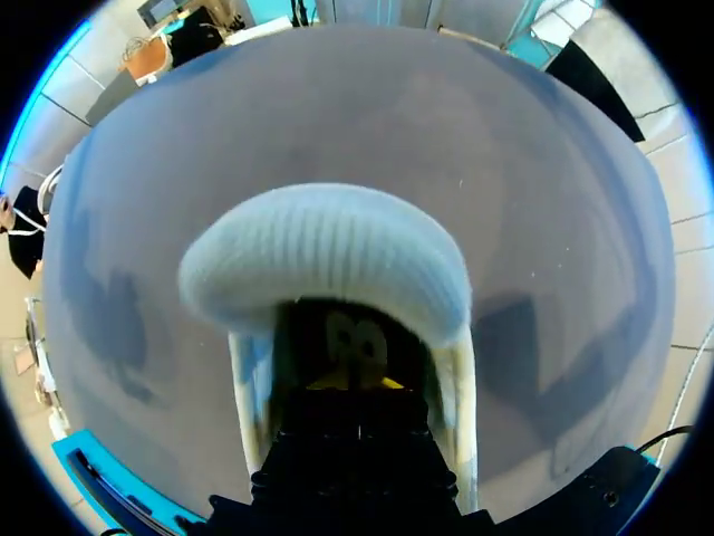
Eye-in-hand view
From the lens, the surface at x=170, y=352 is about 14 cm away.
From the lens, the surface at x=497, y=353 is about 14 cm away.
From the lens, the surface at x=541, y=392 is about 13 cm away.
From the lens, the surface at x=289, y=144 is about 15 cm away.
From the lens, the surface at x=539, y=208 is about 14 cm away.
